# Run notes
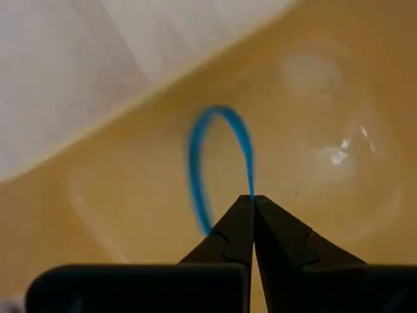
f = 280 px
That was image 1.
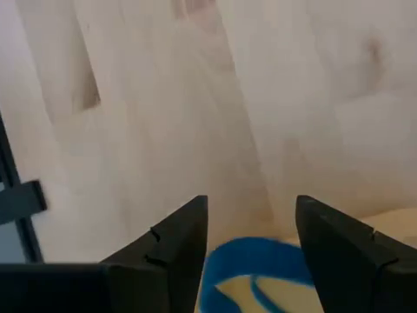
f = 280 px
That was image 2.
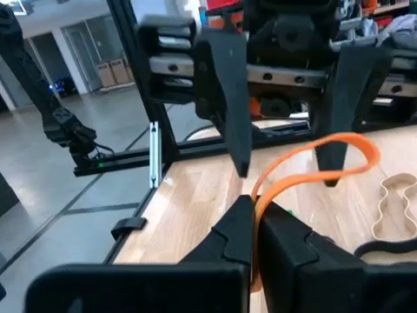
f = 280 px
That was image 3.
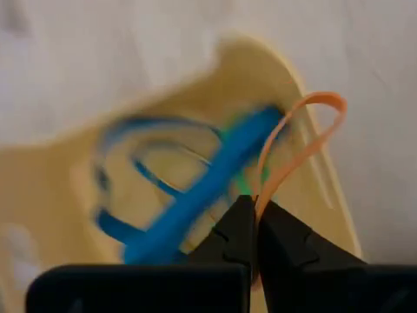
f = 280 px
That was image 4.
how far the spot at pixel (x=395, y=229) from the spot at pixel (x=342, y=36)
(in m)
0.13
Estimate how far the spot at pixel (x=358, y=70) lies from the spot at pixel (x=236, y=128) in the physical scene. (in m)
0.09
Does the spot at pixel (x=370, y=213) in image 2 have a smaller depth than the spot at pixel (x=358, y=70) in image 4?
yes
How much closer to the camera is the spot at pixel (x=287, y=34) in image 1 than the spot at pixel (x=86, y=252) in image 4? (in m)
0.10
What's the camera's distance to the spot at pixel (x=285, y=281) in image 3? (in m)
0.07
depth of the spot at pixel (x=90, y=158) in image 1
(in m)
0.16
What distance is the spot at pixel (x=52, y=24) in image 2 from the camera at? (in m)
0.20
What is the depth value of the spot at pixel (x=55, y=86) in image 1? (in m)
0.15
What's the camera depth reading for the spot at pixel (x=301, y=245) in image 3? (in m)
0.07
